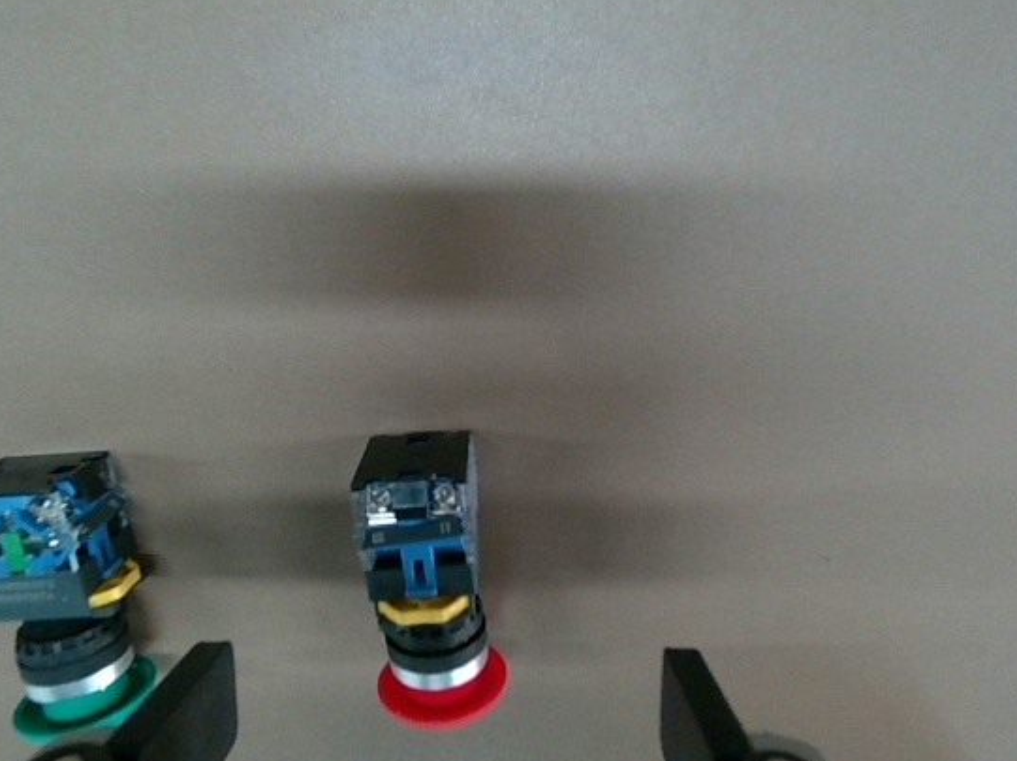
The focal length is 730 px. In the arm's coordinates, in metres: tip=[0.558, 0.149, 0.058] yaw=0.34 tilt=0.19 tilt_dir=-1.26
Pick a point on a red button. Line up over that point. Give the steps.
Red button: at (427, 589)
Going straight down, the gripper lands at: (461, 593)
Gap right in the picture ~ -0.009 m
Gap up in the picture ~ 0.002 m
Picture right, in the arm's axes = (cos(yaw), sin(yaw)) = (cos(0.34), sin(0.34)) = (0.943, 0.333)
Picture up, in the arm's axes = (-sin(yaw), cos(yaw)) = (-0.333, 0.943)
Move = gap right * picture right + gap up * picture up = -0.009 * (0.943, 0.333) + 0.002 * (-0.333, 0.943) = (-0.009, -0.001) m
New position = tip + move = (0.558, 0.149) + (-0.009, -0.001) = (0.549, 0.148) m
Length of the move = sqrt((-0.009)**2 + (-0.001)**2) = 0.009 m
Lined up already (within 0.02 m)? 0.009 < 0.02, so yes
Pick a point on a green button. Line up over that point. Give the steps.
Green button: at (46, 596)
Going straight down, the gripper lands at: (461, 593)
Gap right in the picture ~ -0.114 m
Gap up in the picture ~ -0.003 m
Picture right, in the arm's axes = (cos(yaw), sin(yaw)) = (cos(0.34), sin(0.34)) = (0.943, 0.333)
Picture up, in the arm's axes = (-sin(yaw), cos(yaw)) = (-0.333, 0.943)
Move = gap right * picture right + gap up * picture up = -0.114 * (0.943, 0.333) + (-0.003) * (-0.333, 0.943) = (-0.107, -0.041) m
New position = tip + move = (0.558, 0.149) + (-0.107, -0.041) = (0.451, 0.108) m
Length of the move = sqrt((-0.107)**2 + (-0.041)**2) = 0.115 m
Lined up already (within 0.02 m)? 0.115 >= 0.02, so no
